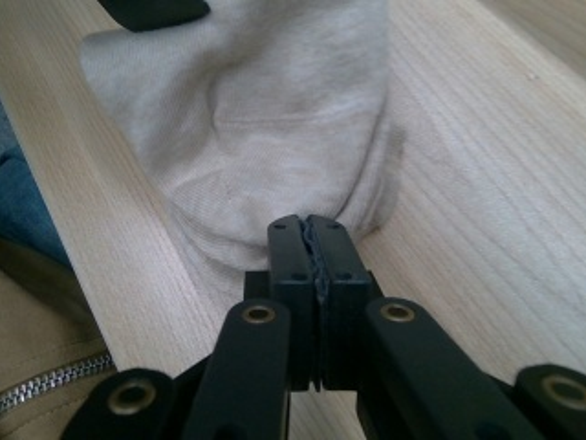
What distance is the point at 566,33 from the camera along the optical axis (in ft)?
0.43

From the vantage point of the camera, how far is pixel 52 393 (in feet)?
0.50

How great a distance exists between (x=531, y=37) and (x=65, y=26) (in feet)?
0.61

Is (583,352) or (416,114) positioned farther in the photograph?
(416,114)

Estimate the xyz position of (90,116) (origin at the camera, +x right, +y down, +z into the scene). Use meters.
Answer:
(-0.081, -0.042, 0.154)

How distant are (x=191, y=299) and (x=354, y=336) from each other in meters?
0.07

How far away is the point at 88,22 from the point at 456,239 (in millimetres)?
173

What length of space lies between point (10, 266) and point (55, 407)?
0.326ft

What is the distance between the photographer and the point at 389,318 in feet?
0.21

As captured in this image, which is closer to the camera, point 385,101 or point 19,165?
point 385,101

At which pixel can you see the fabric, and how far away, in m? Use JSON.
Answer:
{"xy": [266, 118], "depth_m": 0.120}

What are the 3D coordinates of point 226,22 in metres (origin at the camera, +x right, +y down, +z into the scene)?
(-0.021, -0.060, 0.120)

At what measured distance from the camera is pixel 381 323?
6.2 centimetres

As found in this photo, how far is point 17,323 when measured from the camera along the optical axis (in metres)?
0.16

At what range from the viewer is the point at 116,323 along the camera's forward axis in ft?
0.42

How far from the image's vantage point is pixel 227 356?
0.177 feet

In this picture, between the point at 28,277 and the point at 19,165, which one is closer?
the point at 28,277

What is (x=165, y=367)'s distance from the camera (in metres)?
0.12
